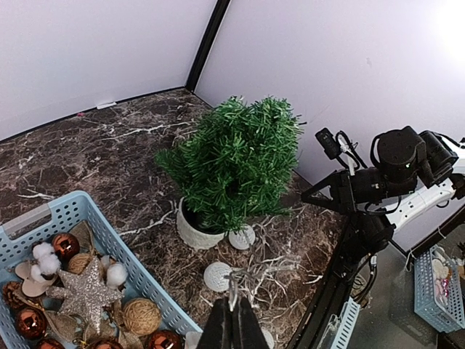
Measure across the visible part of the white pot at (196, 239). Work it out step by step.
Real size ≈ 8.7 cm
Opposite edges: (177, 214), (214, 246)
Size in pixels = √((214 - 177)² + (246 - 214)²) = 49 px
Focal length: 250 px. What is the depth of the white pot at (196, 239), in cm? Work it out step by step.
Distance from the camera = focal length · real size / size in pixels = 250 · 8.7 / 49 = 44.4 cm
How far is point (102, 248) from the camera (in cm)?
36.2
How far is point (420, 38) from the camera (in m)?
0.437
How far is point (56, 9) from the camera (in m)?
0.352
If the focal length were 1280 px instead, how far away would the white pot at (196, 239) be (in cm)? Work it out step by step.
Distance from the camera = focal length · real size / size in pixels = 1280 · 8.7 / 49 = 227.3 cm
